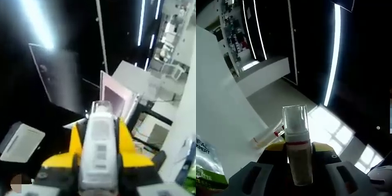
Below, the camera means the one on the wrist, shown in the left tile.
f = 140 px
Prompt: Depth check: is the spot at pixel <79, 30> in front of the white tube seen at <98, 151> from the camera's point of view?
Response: No.

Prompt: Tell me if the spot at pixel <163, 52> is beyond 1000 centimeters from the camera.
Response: No.

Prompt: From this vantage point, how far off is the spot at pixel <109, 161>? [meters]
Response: Roughly 0.092 meters.

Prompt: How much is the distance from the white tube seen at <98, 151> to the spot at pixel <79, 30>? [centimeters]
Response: Roughly 301.6 centimeters.

